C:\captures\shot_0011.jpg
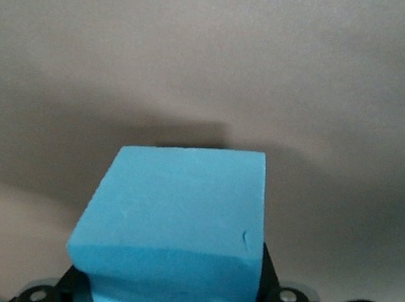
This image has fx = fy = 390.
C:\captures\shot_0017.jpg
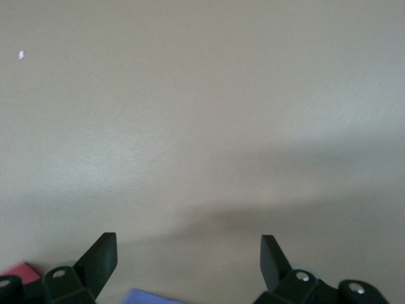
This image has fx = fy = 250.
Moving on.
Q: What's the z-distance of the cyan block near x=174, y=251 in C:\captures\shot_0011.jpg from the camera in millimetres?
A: 121
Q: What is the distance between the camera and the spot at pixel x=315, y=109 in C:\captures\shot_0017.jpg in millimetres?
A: 246
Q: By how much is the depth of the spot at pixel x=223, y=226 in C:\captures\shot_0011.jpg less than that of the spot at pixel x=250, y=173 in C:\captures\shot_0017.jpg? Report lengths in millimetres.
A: 119
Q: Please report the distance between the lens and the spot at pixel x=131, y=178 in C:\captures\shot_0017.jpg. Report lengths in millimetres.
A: 255
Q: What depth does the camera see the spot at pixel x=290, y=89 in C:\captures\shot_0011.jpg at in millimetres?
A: 180
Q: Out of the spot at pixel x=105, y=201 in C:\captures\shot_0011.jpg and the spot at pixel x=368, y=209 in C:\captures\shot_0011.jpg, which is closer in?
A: spot at pixel x=105, y=201 in C:\captures\shot_0011.jpg
